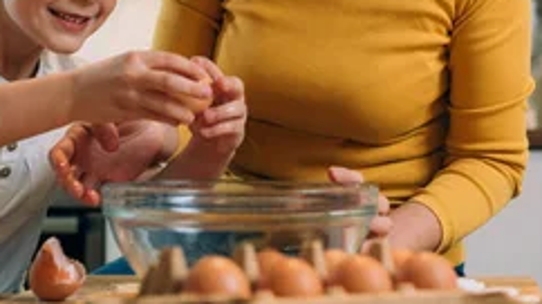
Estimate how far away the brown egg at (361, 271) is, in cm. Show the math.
Endpoints: (329, 274), (391, 274)
Real span ≈ 4.1 cm
Span in pixels = 391 − 329 = 62 px
Focal length ≈ 1160 px
Distance from the camera = focal length × real span ÷ span in pixels = 1160 × 4.1 ÷ 62 = 76.7 cm
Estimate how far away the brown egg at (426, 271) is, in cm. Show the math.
Endpoints: (394, 272), (458, 277)
Real span ≈ 4.4 cm
Span in pixels = √((458 − 394)² + (277 − 272)²) = 64 px
Distance from the camera = focal length × real span ÷ span in pixels = 1160 × 4.4 ÷ 64 = 79.8 cm
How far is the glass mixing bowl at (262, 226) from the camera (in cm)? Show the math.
Endpoints: (107, 233), (378, 210)
Real span ≈ 22.2 cm
Span in pixels = √((378 − 107)² + (233 − 210)²) = 272 px
Distance from the camera = focal length × real span ÷ span in pixels = 1160 × 22.2 ÷ 272 = 94.7 cm
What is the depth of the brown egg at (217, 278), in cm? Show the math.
Endpoints: (184, 281), (250, 284)
Real span ≈ 4.5 cm
Span in pixels = √((250 − 184)² + (284 − 281)²) = 66 px
Distance from the camera = focal length × real span ÷ span in pixels = 1160 × 4.5 ÷ 66 = 79.1 cm
